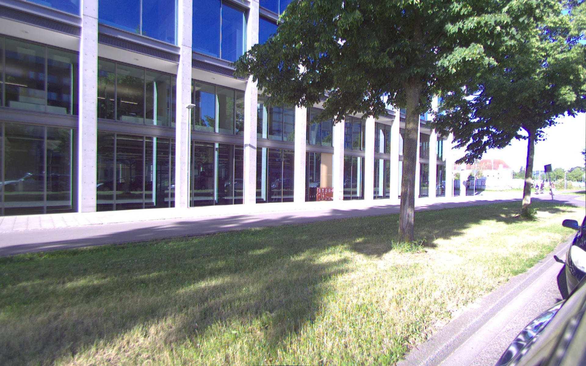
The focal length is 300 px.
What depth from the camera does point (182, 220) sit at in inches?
405

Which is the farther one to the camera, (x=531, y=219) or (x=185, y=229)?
(x=531, y=219)

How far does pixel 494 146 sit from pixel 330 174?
10.9m

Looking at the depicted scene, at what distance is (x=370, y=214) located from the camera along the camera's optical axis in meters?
13.1

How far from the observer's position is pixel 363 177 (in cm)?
2874

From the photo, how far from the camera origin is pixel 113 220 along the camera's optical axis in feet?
32.4

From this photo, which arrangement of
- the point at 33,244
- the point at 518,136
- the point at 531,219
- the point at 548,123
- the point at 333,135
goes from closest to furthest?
1. the point at 33,244
2. the point at 531,219
3. the point at 548,123
4. the point at 518,136
5. the point at 333,135

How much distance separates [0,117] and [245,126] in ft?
32.6

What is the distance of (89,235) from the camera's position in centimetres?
767

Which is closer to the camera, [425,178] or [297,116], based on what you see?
[297,116]

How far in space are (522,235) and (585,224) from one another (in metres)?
4.88

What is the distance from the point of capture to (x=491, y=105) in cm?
1199

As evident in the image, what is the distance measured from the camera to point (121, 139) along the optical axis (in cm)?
2369

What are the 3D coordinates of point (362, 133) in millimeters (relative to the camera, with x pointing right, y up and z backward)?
(6279, 3799, -26033)

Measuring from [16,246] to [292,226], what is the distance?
22.6 feet

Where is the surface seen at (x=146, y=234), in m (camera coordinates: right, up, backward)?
(-3.73, -1.38, -7.91)

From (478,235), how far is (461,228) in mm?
1436

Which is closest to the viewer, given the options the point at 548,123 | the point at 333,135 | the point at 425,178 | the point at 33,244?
the point at 33,244

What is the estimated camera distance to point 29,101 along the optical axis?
67.0 feet

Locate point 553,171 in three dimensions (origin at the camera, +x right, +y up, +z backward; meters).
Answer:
(20.79, 0.57, -23.83)

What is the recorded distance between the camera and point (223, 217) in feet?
36.8

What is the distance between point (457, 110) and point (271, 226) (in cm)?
993

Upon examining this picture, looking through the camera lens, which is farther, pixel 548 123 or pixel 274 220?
pixel 548 123
